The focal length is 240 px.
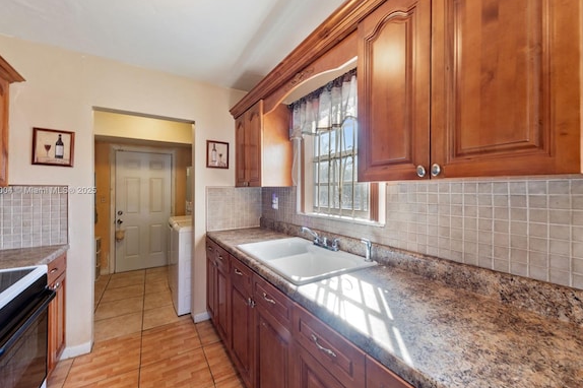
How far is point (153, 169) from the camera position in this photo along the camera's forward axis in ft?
13.1

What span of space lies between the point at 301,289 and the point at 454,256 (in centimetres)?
71

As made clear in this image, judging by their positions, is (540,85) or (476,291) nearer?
(540,85)

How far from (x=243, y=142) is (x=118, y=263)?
117 inches

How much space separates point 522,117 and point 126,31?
7.26 feet

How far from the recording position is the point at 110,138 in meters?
3.27

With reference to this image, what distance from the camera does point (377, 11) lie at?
3.32 feet

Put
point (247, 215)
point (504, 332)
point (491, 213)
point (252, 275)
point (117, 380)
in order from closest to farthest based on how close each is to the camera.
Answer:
point (504, 332) < point (491, 213) < point (252, 275) < point (117, 380) < point (247, 215)

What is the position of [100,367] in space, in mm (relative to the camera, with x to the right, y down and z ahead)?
(-1419, 1282, 1823)

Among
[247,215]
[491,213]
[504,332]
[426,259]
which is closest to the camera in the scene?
[504,332]

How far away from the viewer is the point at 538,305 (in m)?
0.85

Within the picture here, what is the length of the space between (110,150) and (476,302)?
4.48 meters

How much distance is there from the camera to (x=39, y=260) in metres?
1.49

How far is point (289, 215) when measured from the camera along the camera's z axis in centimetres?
233

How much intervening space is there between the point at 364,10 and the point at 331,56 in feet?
0.85

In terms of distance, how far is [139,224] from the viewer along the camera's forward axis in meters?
3.89

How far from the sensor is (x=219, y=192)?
253cm

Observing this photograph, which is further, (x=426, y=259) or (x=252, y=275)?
(x=252, y=275)

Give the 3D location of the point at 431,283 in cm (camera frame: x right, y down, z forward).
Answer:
(63, 40, 110)

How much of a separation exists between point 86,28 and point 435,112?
7.23ft

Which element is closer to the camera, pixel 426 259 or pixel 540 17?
pixel 540 17

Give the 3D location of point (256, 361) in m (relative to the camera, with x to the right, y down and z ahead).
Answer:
(-0.20, 0.94, 1.39)

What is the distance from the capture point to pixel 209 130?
2470mm
